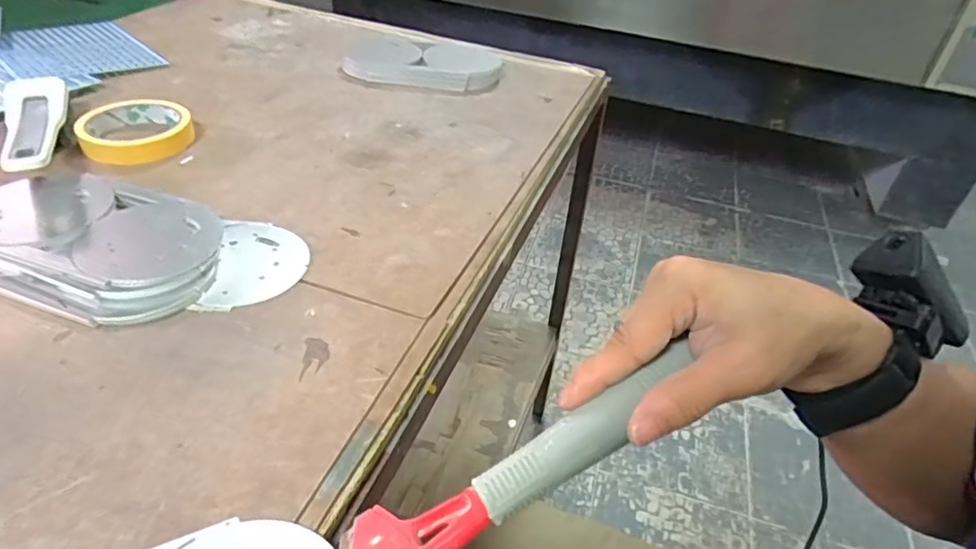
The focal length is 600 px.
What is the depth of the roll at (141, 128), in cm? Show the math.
Edges: (76, 139), (193, 123)
Physical size ~ 10.9 cm
Apparent size = sqrt((193 - 76)**2 + (139 - 123)**2) = 118 px
Depth = focal length * physical size / apparent size = 600 * 10.9 / 118 = 55.4 cm
